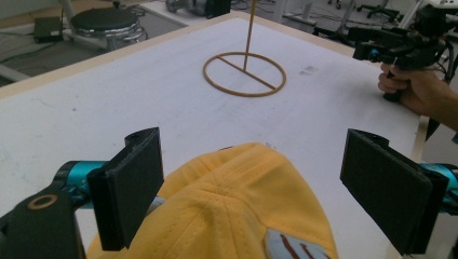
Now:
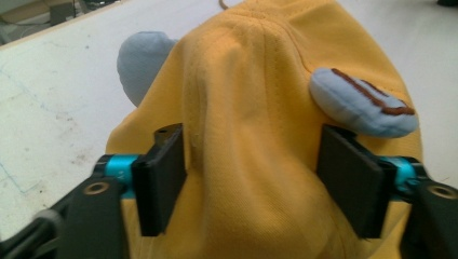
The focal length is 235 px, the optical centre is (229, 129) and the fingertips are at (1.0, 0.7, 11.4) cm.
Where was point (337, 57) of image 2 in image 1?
[284, 207]
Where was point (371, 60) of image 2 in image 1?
[307, 209]
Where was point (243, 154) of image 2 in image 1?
out of view
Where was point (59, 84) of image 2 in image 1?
[43, 151]
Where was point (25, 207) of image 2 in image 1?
out of view
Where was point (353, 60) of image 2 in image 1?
[295, 209]
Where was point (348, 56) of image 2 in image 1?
[291, 206]
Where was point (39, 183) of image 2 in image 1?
out of view
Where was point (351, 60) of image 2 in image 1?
[293, 209]
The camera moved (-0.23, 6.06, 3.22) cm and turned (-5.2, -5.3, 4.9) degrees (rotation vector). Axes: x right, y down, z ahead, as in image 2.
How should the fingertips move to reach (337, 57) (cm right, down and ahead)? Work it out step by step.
In image 1: (284, 207)
Lens distortion: small
Without the rotation = (284, 207) rotated by (5.2, 5.3, -4.9) degrees = (311, 180)
Disparity in y = 180 - 57 = 123 px
Pixels from centre = 180 - 129 = 51 px
Depth = (focal length * move down - pixels from centre * move ahead) / disparity = (235 * 6.06 - 51 * 3.22) / 123 = (1424.1 - 164.22) / 123 = 1259.88 / 123 = 10.2 cm
Right of the camera = (x - centre x) * depth / focal length = (337 - 229) * 10.2 / 235 = 4.7 cm
Down from the camera = (y - centre y) * depth / focal length = (57 - 129) * 10.2 / 235 = -3.1 cm
From the fingertips = (right, down, depth) - fingertips = (4.7, -3.1, 10.2) - (1.0, 0.7, 11.4) = (3.7, -3.8, -1.2) cm
Between the fingers? no
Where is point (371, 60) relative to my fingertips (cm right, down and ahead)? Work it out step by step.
In image 1: (307, 209)
Lens distortion: small
Without the rotation = (307, 209) rotated by (5.2, 5.3, -4.9) degrees = (335, 180)
Disparity in y = 180 - 60 = 120 px
Pixels from centre = 180 - 129 = 51 px
Depth = (focal length * move down - pixels from centre * move ahead) / disparity = (235 * 6.06 - 51 * 3.22) / 120 = (1424.1 - 164.22) / 120 = 1259.88 / 120 = 10.5 cm
Right of the camera = (x - centre x) * depth / focal length = (371 - 229) * 10.5 / 235 = 6.3 cm
Down from the camera = (y - centre y) * depth / focal length = (60 - 129) * 10.5 / 235 = -3.1 cm
From the fingertips = (right, down, depth) - fingertips = (6.3, -3.1, 10.5) - (1.0, 0.7, 11.4) = (5.3, -3.8, -0.9) cm
Between the fingers? no
